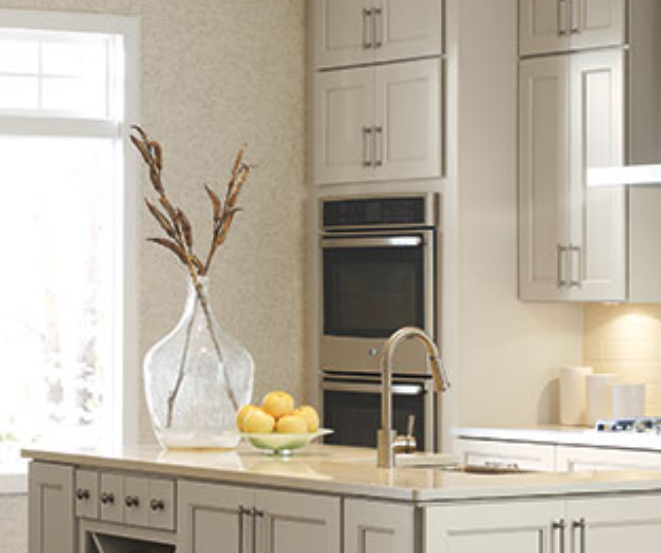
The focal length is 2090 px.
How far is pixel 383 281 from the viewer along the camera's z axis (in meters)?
8.00

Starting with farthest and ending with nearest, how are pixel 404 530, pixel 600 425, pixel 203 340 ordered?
pixel 600 425, pixel 203 340, pixel 404 530

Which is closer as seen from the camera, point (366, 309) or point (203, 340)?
point (203, 340)

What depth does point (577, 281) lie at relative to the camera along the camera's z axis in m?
7.71

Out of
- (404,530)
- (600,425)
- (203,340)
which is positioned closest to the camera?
(404,530)

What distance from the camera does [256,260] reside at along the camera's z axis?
27.4ft

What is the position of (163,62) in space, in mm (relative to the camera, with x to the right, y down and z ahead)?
(-651, -836, 8161)

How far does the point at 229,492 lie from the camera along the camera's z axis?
5.43m

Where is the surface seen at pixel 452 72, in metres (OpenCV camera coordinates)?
(0.45, -0.75, 7.78)

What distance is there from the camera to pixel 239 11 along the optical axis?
8.31 metres

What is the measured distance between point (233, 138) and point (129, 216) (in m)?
0.56

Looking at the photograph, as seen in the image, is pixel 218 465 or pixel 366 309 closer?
pixel 218 465

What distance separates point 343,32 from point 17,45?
1.28 m

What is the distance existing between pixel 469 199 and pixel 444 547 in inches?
120

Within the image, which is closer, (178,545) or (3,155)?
(178,545)

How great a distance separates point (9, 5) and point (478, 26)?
1.75 m

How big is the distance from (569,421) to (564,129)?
109cm

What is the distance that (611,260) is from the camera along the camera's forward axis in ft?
25.0

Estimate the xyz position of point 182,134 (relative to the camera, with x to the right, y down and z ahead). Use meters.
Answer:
(-0.58, -0.56, 8.20)

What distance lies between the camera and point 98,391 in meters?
8.07

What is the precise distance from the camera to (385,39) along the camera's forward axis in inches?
317

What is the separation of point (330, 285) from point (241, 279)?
36cm

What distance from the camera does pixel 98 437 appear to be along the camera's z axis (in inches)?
317
